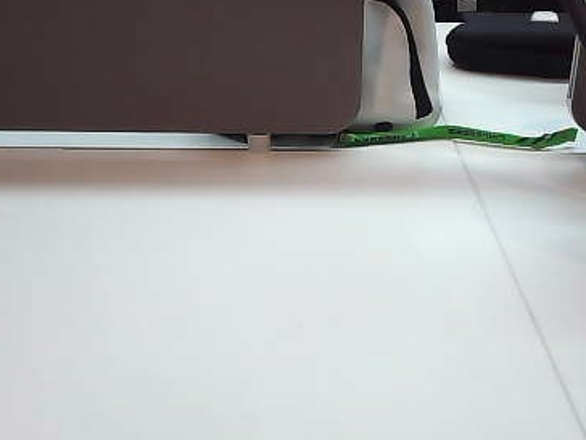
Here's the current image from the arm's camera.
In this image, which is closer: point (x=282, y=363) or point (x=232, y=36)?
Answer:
point (x=282, y=363)
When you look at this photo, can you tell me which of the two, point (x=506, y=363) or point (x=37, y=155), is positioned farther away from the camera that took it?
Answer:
point (x=37, y=155)
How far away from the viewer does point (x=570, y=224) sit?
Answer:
57.2 cm
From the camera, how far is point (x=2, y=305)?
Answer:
47.3 cm
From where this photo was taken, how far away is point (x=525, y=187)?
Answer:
64.0 cm
